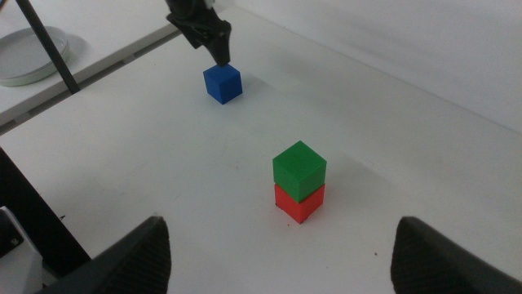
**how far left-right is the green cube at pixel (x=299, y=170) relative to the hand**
Right: 4.0 centimetres.

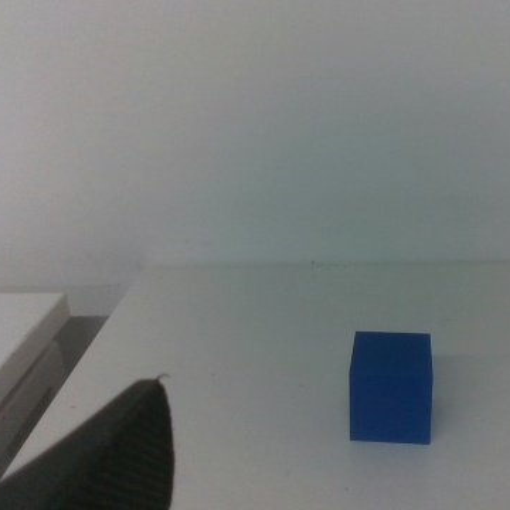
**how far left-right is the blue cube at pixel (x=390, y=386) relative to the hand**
Right: 2.4 centimetres.

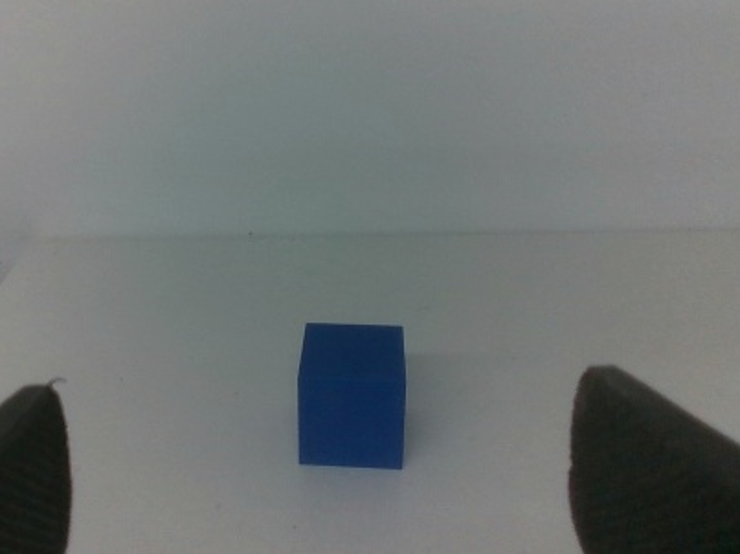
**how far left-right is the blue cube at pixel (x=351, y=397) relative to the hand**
Right: 2.4 centimetres.

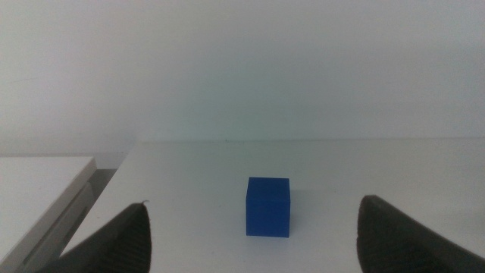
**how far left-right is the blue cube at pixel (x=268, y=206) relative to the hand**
Right: 2.6 centimetres.

